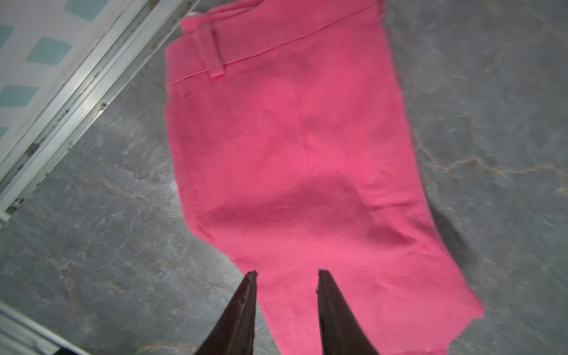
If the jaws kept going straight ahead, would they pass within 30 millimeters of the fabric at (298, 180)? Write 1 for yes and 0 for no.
1

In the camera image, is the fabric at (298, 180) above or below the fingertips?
above

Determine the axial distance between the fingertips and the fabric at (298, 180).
11.7 centimeters

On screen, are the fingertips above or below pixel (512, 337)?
above

